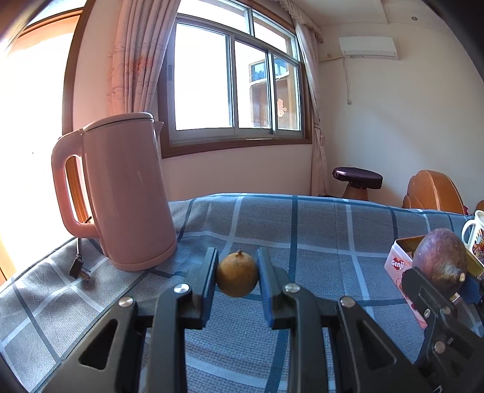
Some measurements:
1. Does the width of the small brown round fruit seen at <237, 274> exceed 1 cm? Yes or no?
Yes
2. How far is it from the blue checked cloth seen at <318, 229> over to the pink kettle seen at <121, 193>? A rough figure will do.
~31 cm
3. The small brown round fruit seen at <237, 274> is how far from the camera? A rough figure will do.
~10 cm
